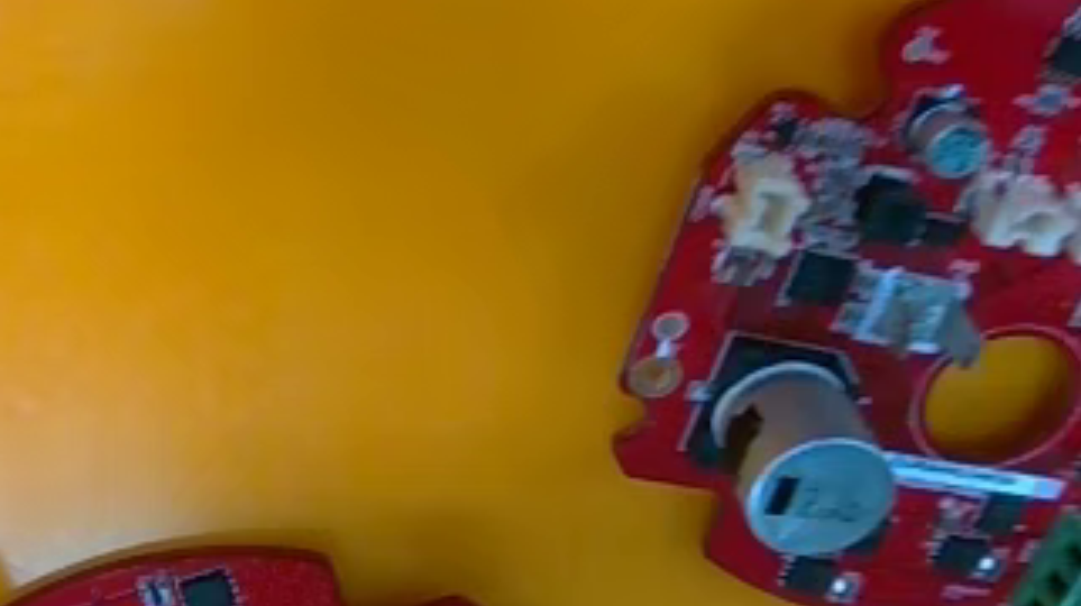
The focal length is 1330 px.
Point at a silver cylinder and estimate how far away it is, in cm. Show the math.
Position in the image: (803, 462)
Edges: (758, 372), (845, 547)
Size in the image = √((845 - 758)² + (547 - 372)²) = 195 px
Real size ≈ 2.0 cm
Depth = focal length · real size / size in the image = 1330 · 2.0 / 195 = 13.6 cm
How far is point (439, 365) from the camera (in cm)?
15.4
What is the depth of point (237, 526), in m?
0.16
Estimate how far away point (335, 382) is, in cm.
15.3
